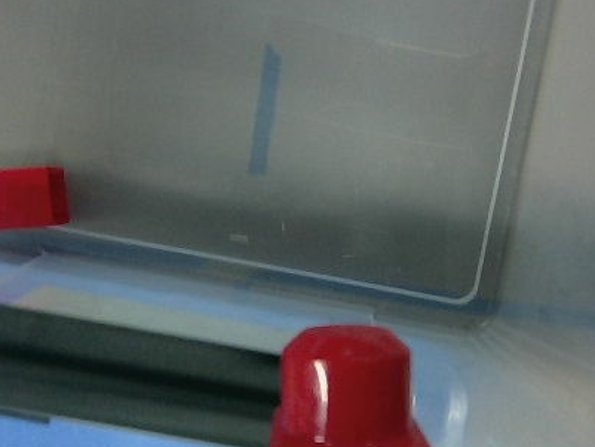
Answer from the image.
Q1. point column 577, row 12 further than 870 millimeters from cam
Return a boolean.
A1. False

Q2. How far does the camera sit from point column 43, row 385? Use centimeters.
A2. 22.8 centimeters

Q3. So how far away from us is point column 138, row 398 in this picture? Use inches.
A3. 9.0 inches

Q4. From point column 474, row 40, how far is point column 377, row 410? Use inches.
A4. 12.1 inches

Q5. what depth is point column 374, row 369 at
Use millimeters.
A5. 143 millimeters

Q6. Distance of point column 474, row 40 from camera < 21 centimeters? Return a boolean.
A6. False

